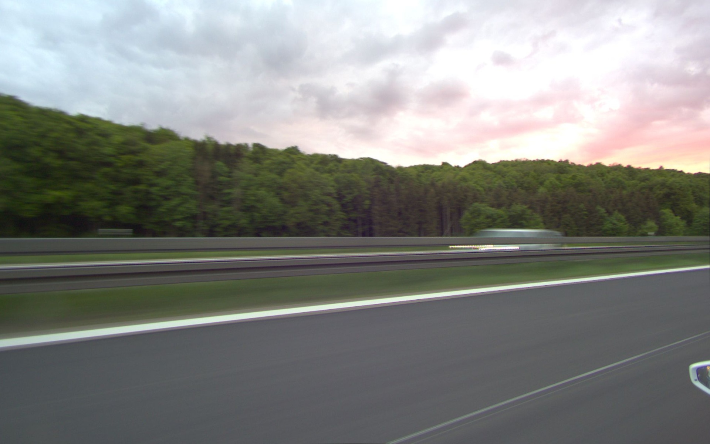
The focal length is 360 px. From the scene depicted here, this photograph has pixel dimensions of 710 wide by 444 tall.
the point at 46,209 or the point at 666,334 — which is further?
the point at 46,209

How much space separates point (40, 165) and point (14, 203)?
30.9ft

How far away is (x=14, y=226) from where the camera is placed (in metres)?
79.2

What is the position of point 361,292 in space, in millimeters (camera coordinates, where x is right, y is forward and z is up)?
(83, 7932, -1419)

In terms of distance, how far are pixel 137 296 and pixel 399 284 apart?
543cm

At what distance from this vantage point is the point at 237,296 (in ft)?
22.7

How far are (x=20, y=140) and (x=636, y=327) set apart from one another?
105 meters

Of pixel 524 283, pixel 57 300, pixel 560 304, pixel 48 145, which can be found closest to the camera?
pixel 57 300

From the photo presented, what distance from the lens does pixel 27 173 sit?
77169 millimetres

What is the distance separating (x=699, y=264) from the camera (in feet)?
50.9

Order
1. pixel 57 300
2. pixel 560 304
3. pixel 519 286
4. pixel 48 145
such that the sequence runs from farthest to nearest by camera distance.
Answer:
pixel 48 145 > pixel 519 286 > pixel 560 304 > pixel 57 300

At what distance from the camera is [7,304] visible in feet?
18.6

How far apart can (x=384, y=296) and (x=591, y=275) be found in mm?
7762

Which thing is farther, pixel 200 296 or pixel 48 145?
pixel 48 145

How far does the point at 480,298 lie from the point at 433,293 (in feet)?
3.30

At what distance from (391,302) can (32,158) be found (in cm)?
10187

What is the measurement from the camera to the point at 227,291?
700cm

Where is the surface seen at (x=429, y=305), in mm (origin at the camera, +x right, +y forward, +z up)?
(1387, 6994, -1485)

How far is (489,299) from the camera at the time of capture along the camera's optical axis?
765cm

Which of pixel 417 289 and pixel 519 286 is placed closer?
pixel 417 289

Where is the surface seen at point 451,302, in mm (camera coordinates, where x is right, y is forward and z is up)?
(1865, 7259, -1496)

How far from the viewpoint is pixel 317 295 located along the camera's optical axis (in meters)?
7.27

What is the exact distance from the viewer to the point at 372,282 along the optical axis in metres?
8.36
